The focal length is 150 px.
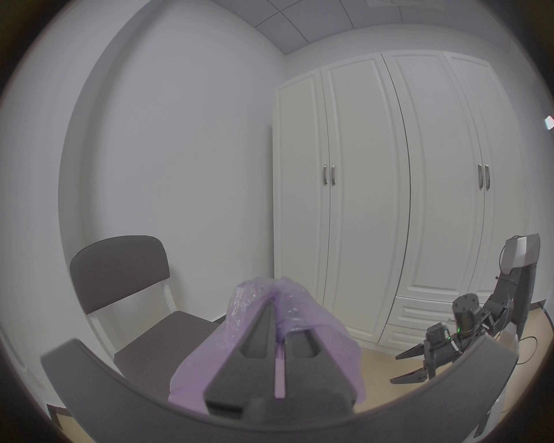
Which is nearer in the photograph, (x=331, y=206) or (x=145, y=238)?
(x=145, y=238)

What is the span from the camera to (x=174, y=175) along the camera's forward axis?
2.251ft

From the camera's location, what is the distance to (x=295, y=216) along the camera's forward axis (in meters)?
0.928

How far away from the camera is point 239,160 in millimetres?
1033

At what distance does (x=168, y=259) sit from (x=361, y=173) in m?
1.093

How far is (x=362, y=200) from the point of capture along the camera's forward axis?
673mm

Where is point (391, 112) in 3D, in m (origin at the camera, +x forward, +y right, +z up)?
(0.502, 0.557, 0.532)

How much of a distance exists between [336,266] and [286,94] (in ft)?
3.852

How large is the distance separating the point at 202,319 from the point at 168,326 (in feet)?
0.466

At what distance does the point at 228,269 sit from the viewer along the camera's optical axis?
1.012m

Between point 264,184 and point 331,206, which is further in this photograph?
point 264,184

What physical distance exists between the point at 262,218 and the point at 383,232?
2.965 feet

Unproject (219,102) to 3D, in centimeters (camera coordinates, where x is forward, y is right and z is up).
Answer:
(82.5, -39.3, 83.4)

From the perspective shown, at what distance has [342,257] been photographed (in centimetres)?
76.8

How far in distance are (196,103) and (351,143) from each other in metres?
0.938

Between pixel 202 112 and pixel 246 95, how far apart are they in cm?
48.4

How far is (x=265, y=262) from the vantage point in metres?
1.324

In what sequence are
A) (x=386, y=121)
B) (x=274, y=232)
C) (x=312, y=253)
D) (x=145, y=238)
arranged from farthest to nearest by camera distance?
(x=274, y=232)
(x=312, y=253)
(x=386, y=121)
(x=145, y=238)

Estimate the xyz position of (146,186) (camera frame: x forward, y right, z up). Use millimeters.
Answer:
(579, -636, 177)

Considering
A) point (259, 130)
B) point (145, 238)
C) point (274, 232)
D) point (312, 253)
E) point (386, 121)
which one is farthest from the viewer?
point (259, 130)

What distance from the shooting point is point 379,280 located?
0.648 metres

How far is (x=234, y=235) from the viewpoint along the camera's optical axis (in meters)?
1.048

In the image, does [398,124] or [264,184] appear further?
[264,184]
